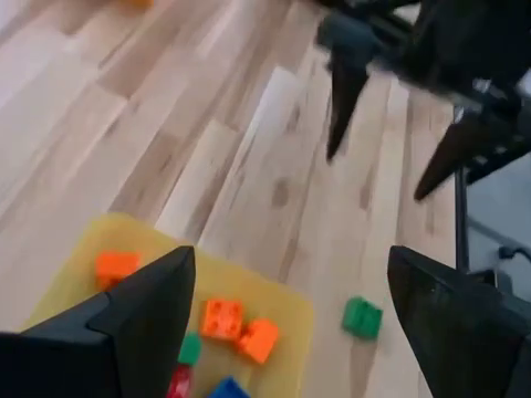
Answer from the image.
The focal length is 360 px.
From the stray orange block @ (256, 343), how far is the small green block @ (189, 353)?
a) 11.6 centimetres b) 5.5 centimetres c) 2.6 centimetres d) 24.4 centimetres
b)
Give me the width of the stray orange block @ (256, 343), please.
2.6 centimetres.
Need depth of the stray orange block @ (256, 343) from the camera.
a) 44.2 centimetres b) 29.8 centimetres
b)
